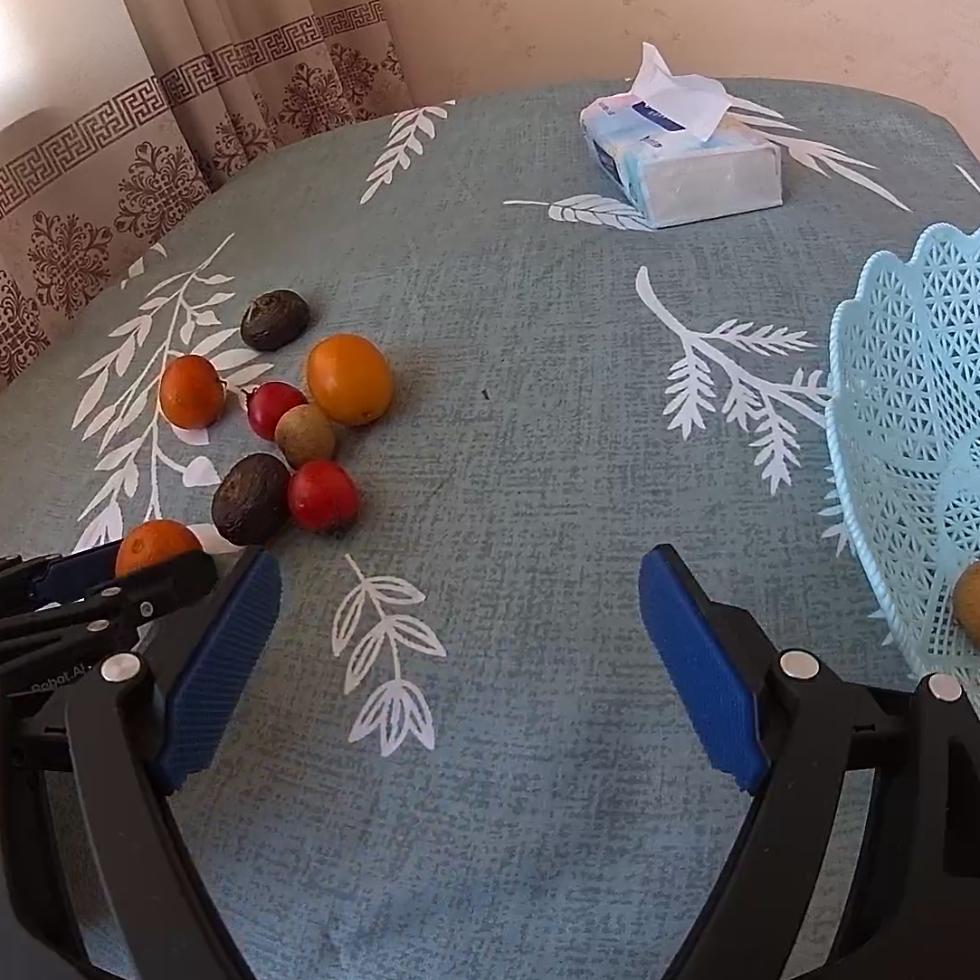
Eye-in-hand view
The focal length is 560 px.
Q1. Someone directly behind the camera, looking where it looks, wants to face the small brownish-yellow fruit near (302, 433). Should they turn left or right?
A1. left

Q2. Which direction, right or left, would you tug the small brownish-yellow fruit near (302, 433) to get it farther from the middle of the image?
A2. left

